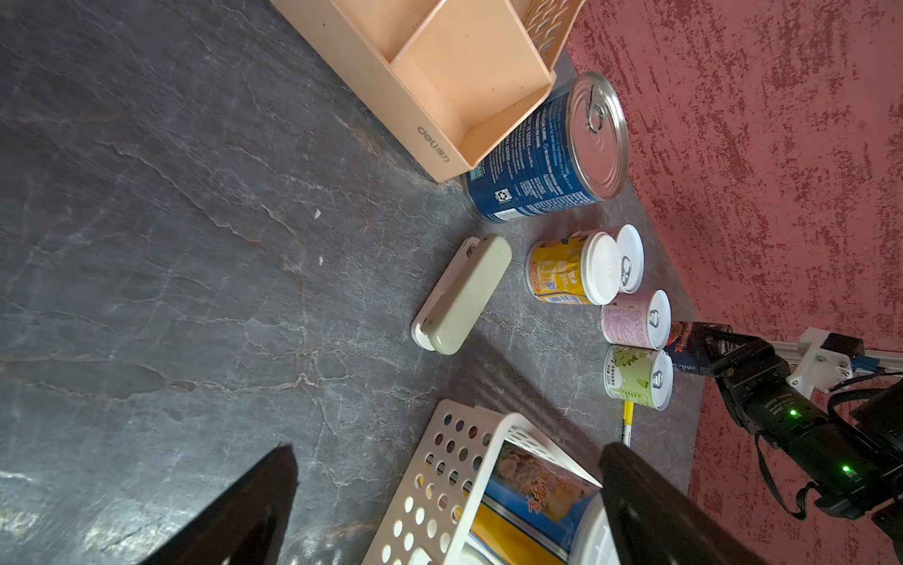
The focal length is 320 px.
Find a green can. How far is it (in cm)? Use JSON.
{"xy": [637, 369], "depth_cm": 42.0}
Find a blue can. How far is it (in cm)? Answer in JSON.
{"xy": [556, 165], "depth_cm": 22.1}
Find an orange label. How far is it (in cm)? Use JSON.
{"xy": [556, 279], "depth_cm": 31.9}
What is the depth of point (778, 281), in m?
0.591
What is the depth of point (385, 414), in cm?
24.2
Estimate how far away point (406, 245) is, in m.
0.256
